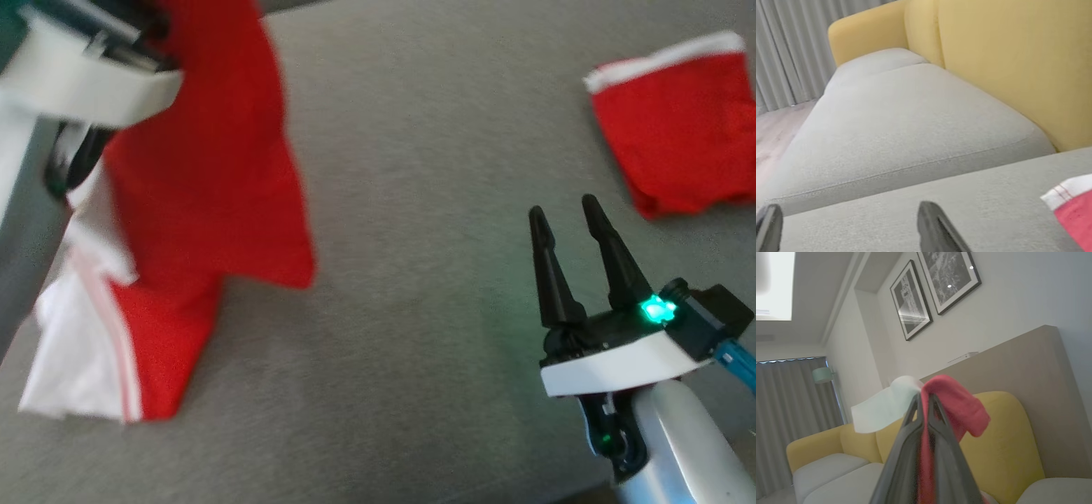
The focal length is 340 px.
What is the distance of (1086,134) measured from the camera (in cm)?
61.0

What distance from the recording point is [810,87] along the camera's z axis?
3.579 meters

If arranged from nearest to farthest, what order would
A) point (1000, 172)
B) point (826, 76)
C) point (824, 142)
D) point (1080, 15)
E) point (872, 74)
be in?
1. point (1000, 172)
2. point (1080, 15)
3. point (824, 142)
4. point (872, 74)
5. point (826, 76)

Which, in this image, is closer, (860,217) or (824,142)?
(860,217)

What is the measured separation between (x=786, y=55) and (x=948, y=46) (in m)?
2.534

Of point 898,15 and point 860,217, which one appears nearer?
point 860,217

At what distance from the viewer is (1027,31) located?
732mm

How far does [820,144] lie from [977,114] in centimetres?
33.3

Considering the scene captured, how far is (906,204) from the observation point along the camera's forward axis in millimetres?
385

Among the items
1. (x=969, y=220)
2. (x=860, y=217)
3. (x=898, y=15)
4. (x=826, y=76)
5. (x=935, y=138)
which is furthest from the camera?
(x=826, y=76)

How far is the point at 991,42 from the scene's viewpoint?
0.942m

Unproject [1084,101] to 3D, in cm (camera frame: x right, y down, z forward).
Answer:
(24.2, -3.4, 59.7)

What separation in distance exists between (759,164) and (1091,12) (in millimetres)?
1784

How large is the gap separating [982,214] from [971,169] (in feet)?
0.874

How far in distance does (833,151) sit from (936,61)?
1.114 m

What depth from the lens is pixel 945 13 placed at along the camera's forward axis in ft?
4.653

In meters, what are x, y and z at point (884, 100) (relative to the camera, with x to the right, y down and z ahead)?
(-0.111, -0.072, 0.971)

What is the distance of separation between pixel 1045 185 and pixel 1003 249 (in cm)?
12.1

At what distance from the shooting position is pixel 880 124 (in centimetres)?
75.0

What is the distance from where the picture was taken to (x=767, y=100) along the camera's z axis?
3529 mm

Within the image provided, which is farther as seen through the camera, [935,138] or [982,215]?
[935,138]

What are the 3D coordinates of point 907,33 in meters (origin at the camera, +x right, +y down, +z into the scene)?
(-0.132, -0.664, 2.621)

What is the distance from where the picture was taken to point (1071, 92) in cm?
61.8
